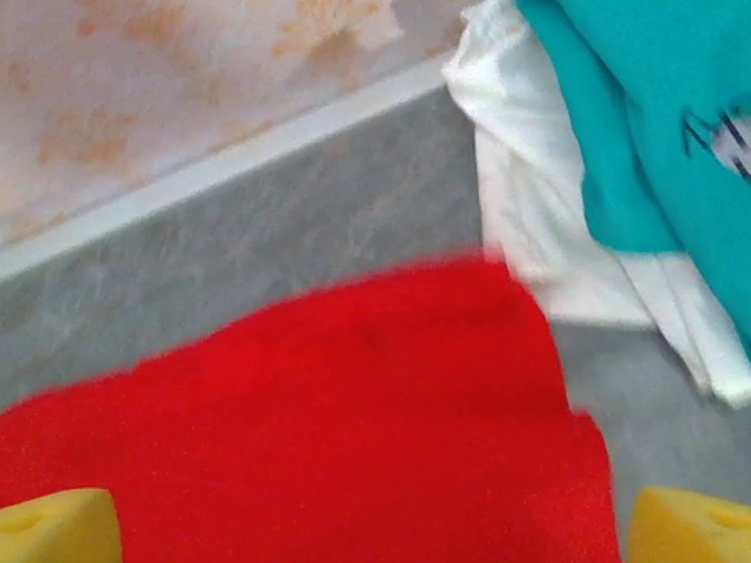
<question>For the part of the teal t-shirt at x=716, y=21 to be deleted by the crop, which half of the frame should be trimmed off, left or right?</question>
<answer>Right.</answer>
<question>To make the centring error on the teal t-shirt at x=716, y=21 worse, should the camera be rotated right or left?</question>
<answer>Left.</answer>
